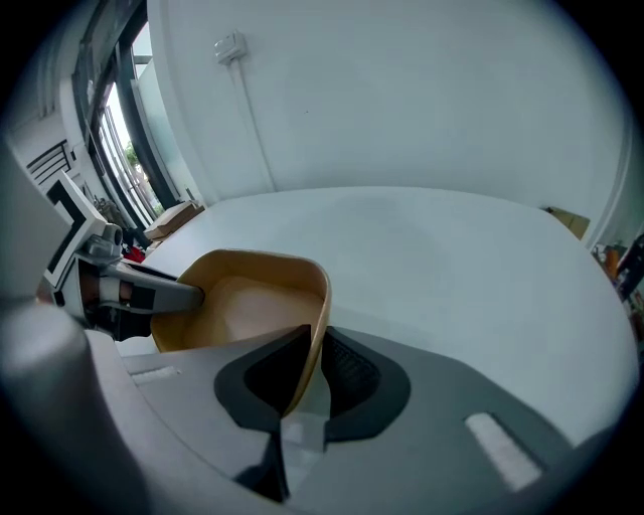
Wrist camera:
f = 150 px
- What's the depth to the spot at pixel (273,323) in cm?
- 13.7 cm
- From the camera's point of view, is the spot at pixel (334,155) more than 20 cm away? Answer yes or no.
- yes
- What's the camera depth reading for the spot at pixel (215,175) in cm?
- 48.1 cm
